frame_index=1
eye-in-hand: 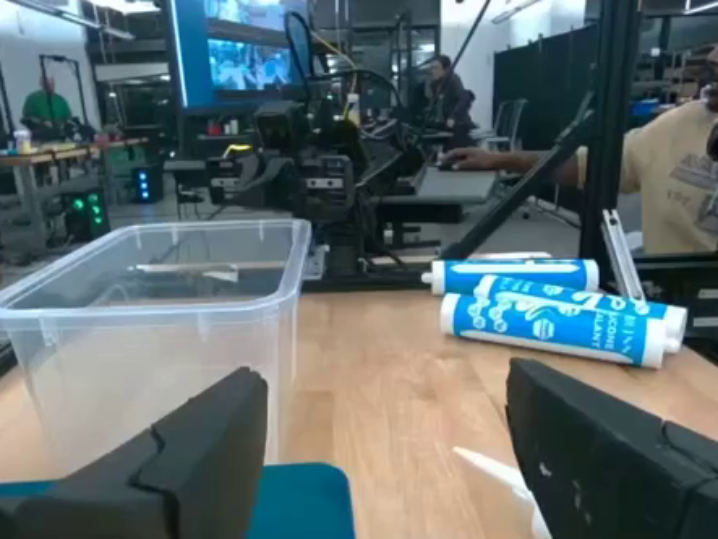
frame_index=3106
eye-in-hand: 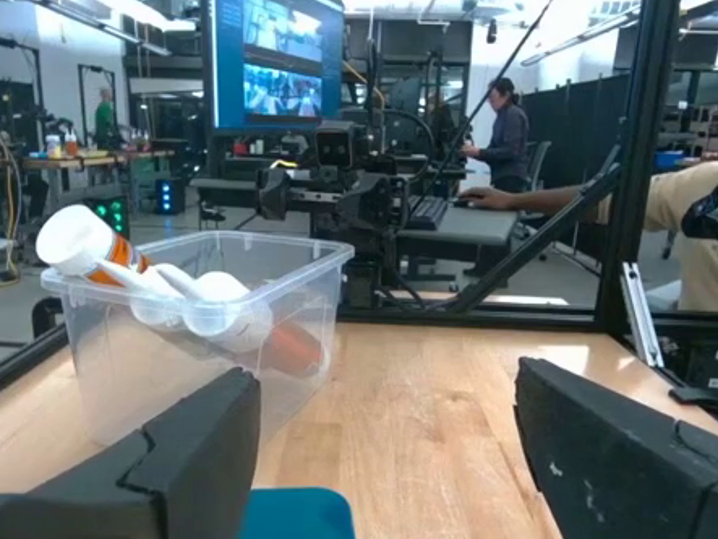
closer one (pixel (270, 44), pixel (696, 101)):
pixel (270, 44)
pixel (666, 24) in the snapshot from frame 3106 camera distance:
69.1cm
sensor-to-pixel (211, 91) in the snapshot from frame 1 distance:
131.5cm
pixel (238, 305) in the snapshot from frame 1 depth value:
30.4cm
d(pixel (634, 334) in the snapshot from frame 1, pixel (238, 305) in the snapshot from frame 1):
39.1cm
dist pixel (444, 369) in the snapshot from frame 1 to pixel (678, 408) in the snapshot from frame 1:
20.2cm
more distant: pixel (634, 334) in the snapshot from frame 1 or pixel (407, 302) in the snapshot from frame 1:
pixel (407, 302) in the snapshot from frame 1
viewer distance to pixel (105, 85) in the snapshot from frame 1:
497.1cm
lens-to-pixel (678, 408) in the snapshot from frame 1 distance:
45.3cm
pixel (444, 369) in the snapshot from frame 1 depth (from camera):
53.3cm
